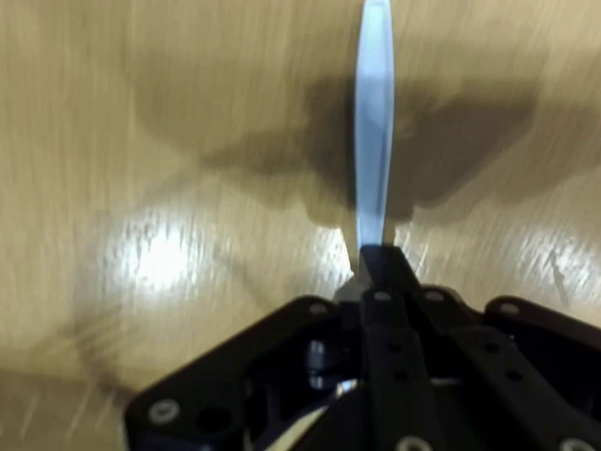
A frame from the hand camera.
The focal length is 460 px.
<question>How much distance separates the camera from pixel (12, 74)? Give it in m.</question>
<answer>0.140 meters.</answer>
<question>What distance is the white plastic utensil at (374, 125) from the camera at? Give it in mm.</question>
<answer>148 millimeters.</answer>
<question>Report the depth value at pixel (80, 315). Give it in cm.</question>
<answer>18.3 centimeters.</answer>
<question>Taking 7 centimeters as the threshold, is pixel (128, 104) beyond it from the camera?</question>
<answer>Yep.</answer>
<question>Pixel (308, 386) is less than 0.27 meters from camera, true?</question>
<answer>Yep.</answer>
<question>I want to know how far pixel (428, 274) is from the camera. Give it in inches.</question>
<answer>7.1 inches.</answer>
